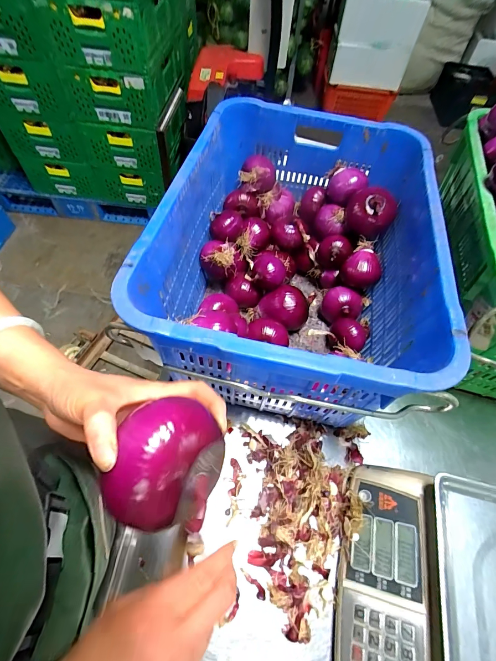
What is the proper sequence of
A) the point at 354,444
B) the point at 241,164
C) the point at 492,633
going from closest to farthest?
1. the point at 492,633
2. the point at 354,444
3. the point at 241,164

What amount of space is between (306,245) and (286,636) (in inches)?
26.81

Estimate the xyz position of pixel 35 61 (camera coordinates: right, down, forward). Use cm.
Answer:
(-76.4, -96.8, 114.4)

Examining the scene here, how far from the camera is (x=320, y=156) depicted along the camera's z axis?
0.714 metres

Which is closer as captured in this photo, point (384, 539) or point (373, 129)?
point (384, 539)

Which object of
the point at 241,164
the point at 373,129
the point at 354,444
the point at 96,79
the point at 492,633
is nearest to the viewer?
the point at 492,633

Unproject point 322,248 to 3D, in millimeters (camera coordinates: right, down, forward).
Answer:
(161, -178, 687)

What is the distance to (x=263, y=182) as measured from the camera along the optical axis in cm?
69.4

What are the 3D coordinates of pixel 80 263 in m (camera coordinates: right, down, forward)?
(-0.946, -0.380, 1.795)

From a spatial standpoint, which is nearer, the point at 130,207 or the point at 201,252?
the point at 201,252

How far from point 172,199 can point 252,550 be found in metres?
0.546

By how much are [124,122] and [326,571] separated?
5.296 ft

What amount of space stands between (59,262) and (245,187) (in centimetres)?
153.4

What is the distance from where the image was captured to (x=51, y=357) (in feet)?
0.914

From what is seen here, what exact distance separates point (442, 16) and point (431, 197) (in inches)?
90.01

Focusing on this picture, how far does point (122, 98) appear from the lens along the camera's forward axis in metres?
1.237

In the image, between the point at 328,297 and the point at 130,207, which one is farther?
the point at 130,207

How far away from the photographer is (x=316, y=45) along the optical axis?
218.4 cm

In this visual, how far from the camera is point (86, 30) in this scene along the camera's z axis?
3.453 feet

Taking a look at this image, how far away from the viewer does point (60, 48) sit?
1.099 metres

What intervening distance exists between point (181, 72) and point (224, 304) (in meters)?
1.560

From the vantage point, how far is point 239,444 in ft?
1.886

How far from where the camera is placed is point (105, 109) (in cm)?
127.1
